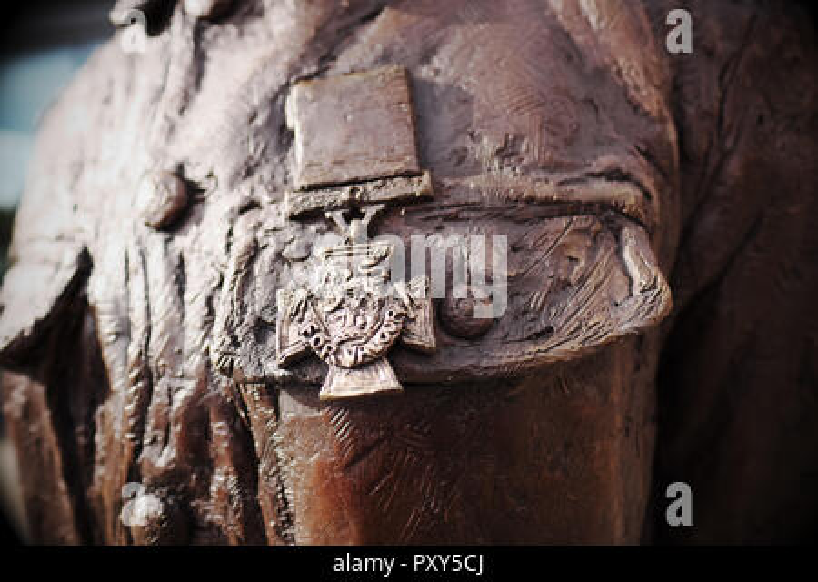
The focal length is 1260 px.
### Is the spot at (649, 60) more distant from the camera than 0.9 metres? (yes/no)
no

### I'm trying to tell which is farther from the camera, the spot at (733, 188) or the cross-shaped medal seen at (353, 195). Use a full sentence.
Comparing the cross-shaped medal seen at (353, 195) and the spot at (733, 188), the more distant object is the spot at (733, 188).

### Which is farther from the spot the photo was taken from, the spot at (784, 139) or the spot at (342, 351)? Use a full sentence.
Comparing the spot at (784, 139) with the spot at (342, 351), the object at greater depth is the spot at (784, 139).

